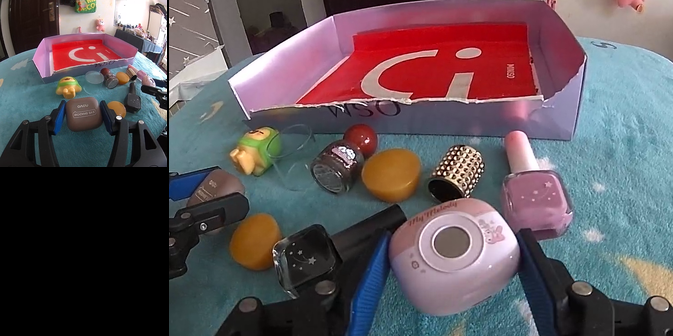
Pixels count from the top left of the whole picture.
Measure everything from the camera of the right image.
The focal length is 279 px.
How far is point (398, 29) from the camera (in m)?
0.349
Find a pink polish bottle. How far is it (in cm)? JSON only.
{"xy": [536, 201], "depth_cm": 13.2}
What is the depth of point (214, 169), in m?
0.157
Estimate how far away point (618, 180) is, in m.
0.160
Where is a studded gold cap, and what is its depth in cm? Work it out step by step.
Position in the image: (456, 174)
Endpoints: (438, 163), (475, 186)
Apparent size = √((475 − 438)² + (186 − 163)²) = 44 px
Actual size ≈ 2.4 cm
Depth = focal length × actual size / apparent size = 279 × 2.4 / 44 = 15.2 cm
